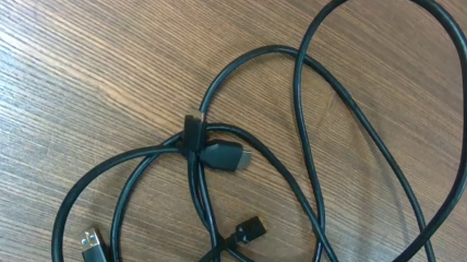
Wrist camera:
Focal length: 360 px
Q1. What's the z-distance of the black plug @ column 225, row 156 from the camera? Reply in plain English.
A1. The depth is 25.0 cm.

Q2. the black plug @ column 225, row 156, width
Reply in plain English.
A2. 2.1 cm

